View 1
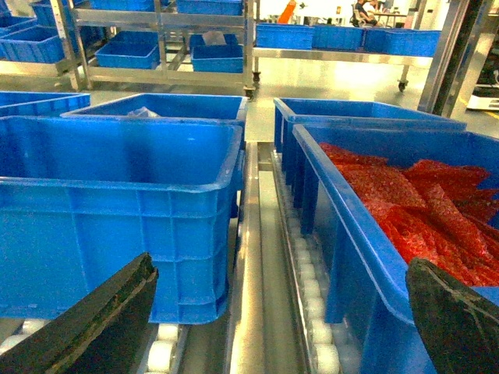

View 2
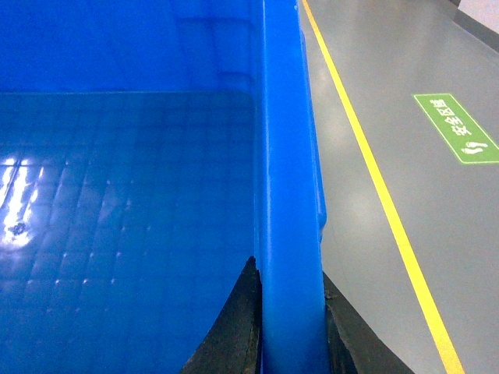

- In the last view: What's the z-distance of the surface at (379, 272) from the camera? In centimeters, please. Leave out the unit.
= 122.5
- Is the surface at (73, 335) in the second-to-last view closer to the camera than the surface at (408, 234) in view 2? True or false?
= True
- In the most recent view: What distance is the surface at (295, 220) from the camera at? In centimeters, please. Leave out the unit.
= 8.7
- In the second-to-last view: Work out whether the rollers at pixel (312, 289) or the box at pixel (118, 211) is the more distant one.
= rollers
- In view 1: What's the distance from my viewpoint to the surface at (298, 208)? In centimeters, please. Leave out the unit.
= 61.8
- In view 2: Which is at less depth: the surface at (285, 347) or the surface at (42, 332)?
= surface at (285, 347)
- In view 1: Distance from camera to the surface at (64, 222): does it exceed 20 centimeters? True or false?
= True
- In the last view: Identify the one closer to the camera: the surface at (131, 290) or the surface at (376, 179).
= surface at (131, 290)
